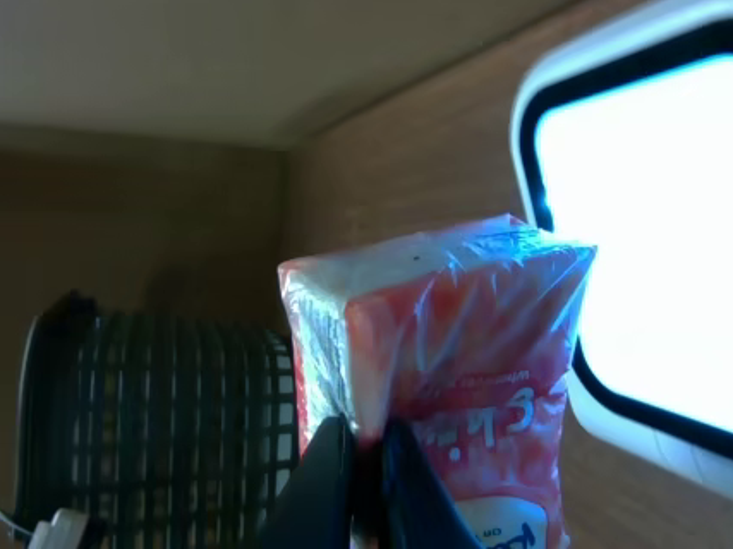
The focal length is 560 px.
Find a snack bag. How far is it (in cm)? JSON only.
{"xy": [435, 314], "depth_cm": 8.6}
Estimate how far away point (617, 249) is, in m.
0.130
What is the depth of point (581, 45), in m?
0.128
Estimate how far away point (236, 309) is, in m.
0.806
